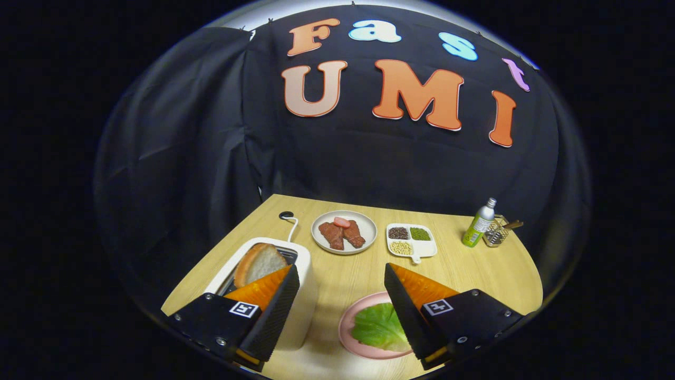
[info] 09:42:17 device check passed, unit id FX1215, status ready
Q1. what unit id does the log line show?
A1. FX1215

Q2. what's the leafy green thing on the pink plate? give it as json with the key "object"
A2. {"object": "lettuce leaf"}

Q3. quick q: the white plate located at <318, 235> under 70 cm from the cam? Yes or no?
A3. yes

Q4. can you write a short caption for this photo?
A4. an open gripper hovers over a wooden table set with food in front of a black curtain with colourful letters.

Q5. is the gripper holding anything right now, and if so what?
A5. no, the jaws are open and not holding anything.

